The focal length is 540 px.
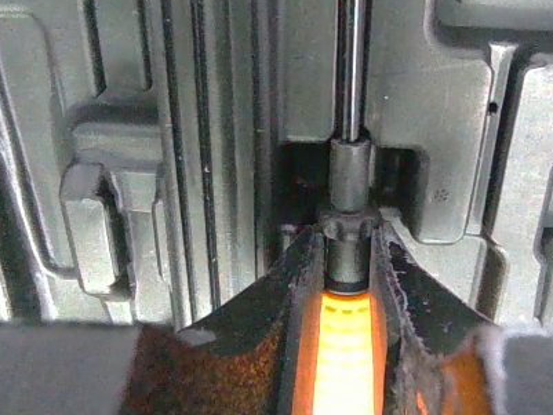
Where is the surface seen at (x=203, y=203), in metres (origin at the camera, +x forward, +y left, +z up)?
(0.119, 0.015, 0.001)

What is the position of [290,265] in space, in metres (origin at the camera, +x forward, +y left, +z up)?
(0.110, -0.003, -0.011)

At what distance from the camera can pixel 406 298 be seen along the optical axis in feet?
0.294

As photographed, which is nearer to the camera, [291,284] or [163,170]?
[291,284]

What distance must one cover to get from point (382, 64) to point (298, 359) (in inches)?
2.29

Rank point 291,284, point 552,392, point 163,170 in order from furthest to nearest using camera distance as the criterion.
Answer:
1. point 163,170
2. point 291,284
3. point 552,392

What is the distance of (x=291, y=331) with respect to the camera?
8.1 centimetres

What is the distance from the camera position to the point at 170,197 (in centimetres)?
11.9

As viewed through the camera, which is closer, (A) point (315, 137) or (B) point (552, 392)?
(B) point (552, 392)

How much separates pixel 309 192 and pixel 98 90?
5.3 centimetres

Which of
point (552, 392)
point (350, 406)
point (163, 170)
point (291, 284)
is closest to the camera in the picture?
point (552, 392)

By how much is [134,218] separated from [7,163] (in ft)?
0.120

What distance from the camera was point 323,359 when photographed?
13.6cm

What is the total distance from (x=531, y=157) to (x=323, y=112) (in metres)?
0.046

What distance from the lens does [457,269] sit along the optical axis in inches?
5.14

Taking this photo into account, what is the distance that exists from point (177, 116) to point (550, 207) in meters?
0.088

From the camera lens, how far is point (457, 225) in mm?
121

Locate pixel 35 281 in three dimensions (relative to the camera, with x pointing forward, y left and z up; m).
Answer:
(0.156, 0.064, -0.020)

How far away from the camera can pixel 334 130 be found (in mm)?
113

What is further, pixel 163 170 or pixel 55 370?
pixel 163 170

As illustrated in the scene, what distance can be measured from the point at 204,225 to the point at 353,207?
1.30 inches

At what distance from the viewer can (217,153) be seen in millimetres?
113

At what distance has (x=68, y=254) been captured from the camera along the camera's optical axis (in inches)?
5.79
